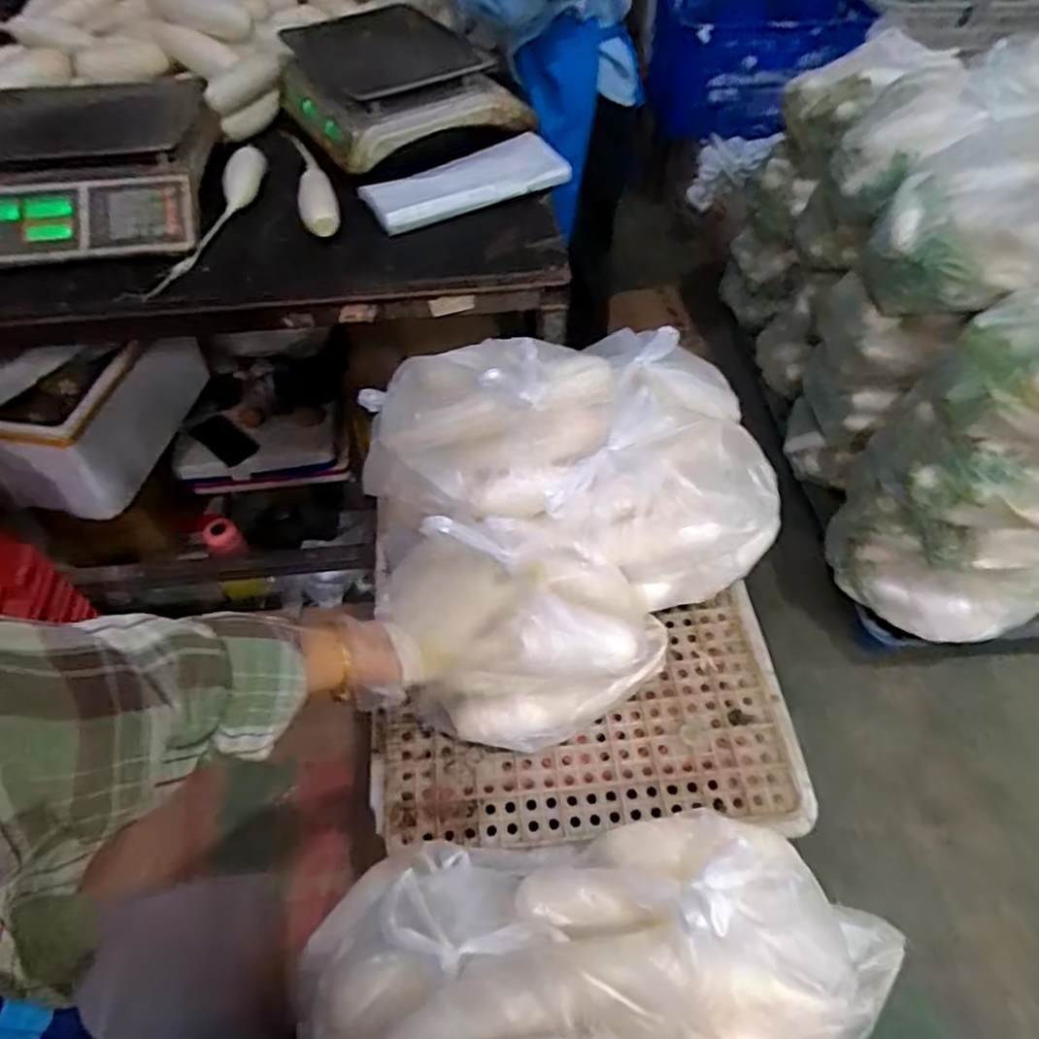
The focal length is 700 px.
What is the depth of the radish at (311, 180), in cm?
93.9
